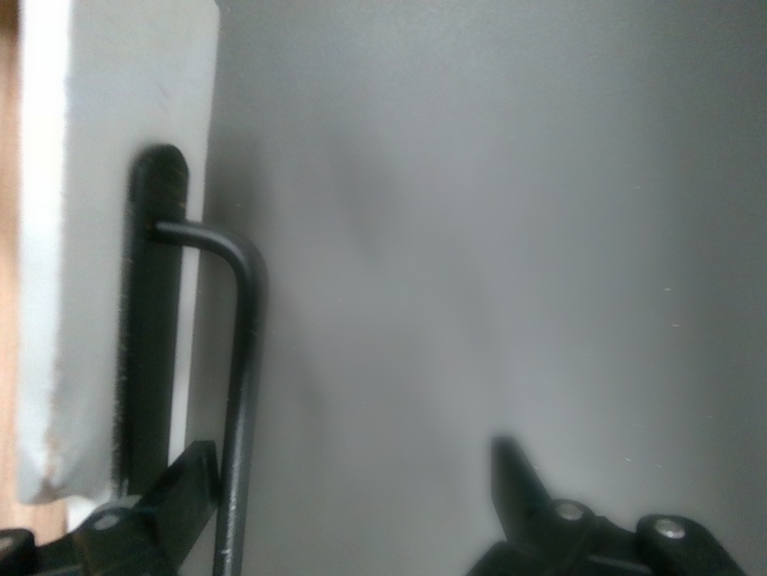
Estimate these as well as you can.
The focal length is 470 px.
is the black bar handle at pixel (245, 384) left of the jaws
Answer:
Yes
